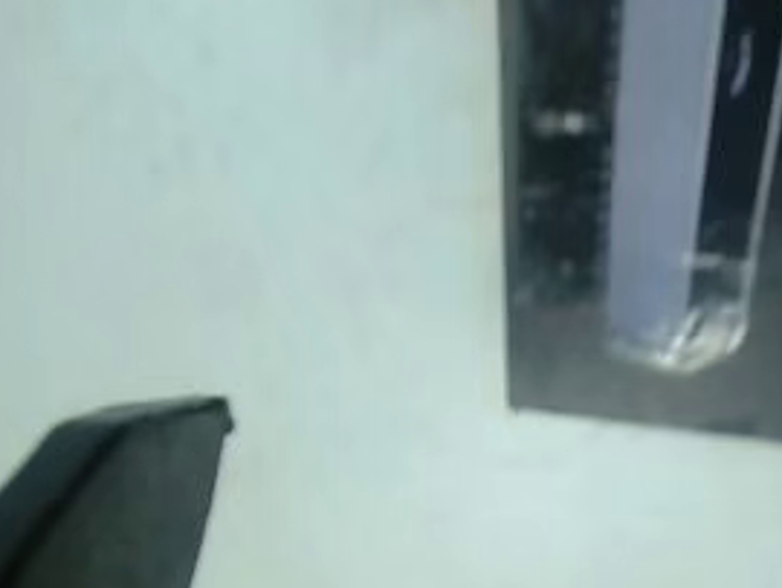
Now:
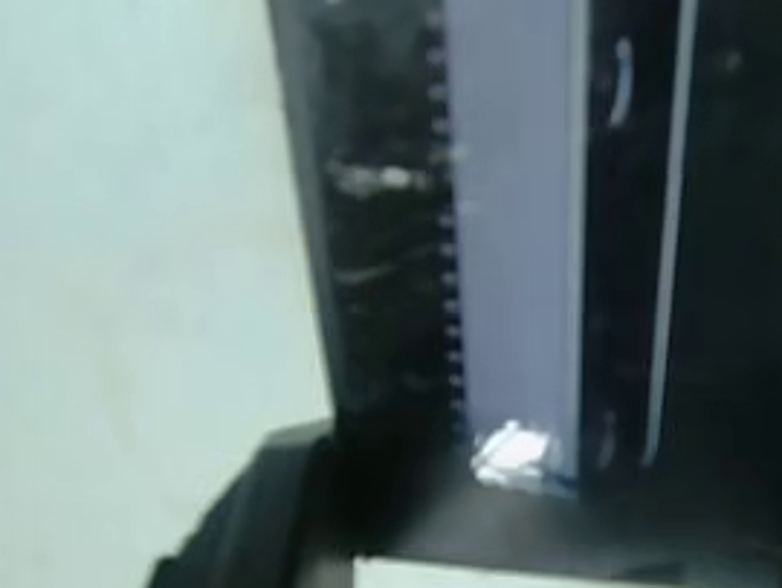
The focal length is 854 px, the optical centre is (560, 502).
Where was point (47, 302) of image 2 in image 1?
[329, 284]
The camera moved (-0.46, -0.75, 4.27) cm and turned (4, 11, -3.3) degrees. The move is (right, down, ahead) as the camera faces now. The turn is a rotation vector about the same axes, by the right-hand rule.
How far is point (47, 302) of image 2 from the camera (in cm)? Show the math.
In image 1: (329, 284)
Lens distortion: small
With the camera's turn undone = (329, 284) rotated by (-4, -11, 3.3) degrees = (159, 315)
Parallax in x = 159 - 47 = 112 px
Pixels from centre = 159 - 560 = -401 px
Depth = (focal length × move right - pixels from centre × move ahead) / parallax = (854 × (-0.46) - (-401) × 4.27) / 112 = (-392.84 - (-1712.27)) / 112 = 1319.43 / 112 = 11.8 cm
